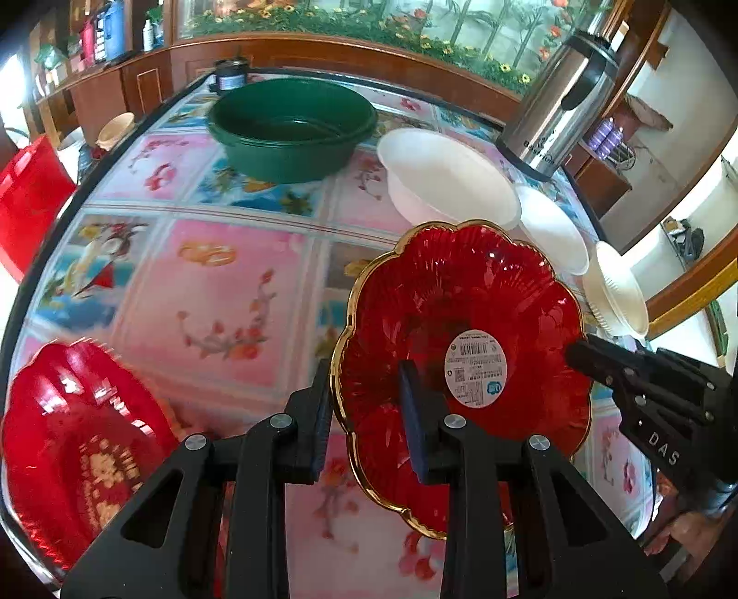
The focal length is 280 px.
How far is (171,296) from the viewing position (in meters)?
0.18

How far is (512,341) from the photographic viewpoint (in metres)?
0.17

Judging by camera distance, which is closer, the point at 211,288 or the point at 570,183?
the point at 211,288

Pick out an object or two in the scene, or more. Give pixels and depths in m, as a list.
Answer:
- flower-patterned table (208, 286): 0.191 m
- steel thermos (558, 106): 0.289 m
- green basin (291, 125): 0.301 m
- white sticker (477, 369): 0.152 m
- large white bowl (443, 175): 0.296 m

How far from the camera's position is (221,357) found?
0.17m

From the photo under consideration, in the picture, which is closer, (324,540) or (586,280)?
(324,540)

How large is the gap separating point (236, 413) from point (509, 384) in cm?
17.2

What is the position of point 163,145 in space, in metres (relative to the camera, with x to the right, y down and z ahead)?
(-0.259, -0.198, 0.253)

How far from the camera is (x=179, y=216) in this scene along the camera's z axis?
0.696ft

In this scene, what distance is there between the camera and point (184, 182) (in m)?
0.23

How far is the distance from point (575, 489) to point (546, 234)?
346 millimetres

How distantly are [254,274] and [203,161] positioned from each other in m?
0.17

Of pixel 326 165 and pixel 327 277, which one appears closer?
pixel 327 277

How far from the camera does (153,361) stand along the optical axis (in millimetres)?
155

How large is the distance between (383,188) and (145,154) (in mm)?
306

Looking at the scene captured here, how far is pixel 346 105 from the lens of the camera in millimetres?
279

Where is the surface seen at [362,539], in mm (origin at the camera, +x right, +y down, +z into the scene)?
(-2, 152, 134)

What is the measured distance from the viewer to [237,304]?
191 millimetres
